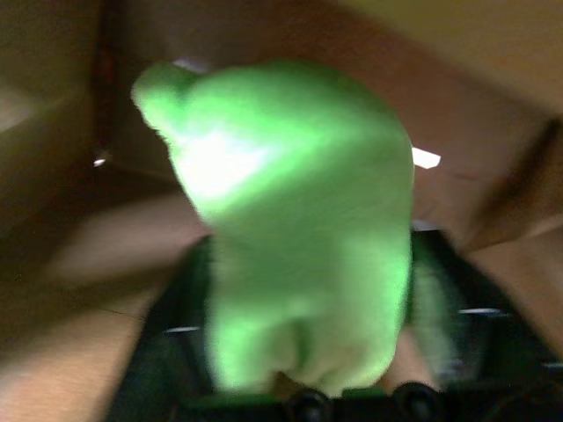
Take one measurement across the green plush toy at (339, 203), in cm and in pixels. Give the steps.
True size ≈ 4.8 cm
Opposite edges: (212, 240), (412, 183)
Size in the image = √((412 − 212)² + (240 − 183)²) = 208 px
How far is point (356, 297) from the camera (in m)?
0.073
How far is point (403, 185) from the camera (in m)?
0.078
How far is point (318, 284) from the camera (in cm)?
7.2
